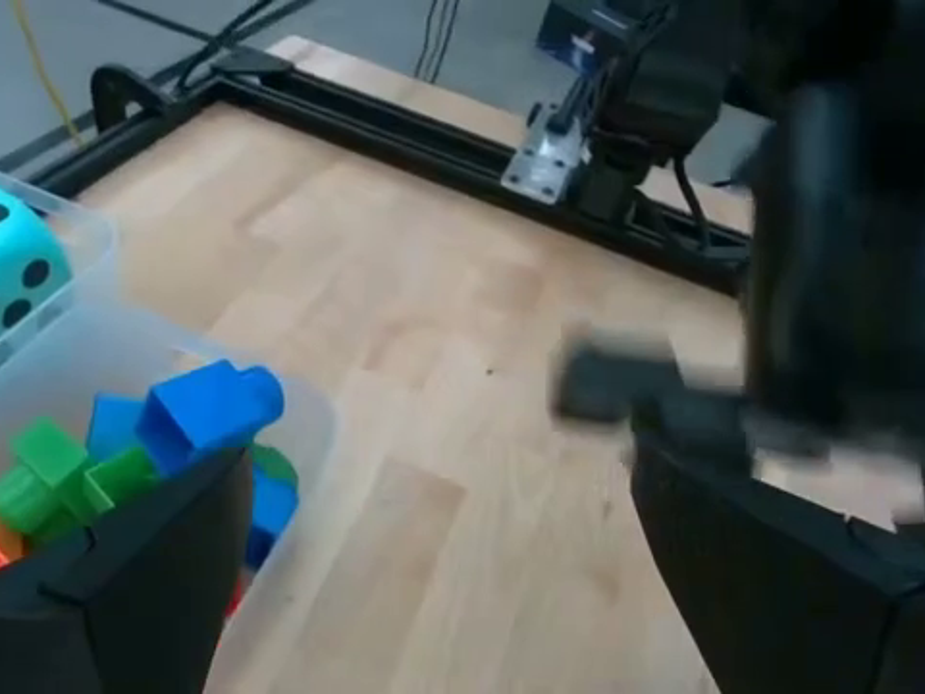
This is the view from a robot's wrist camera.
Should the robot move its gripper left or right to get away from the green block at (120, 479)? right
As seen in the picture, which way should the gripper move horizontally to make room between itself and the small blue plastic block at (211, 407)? right
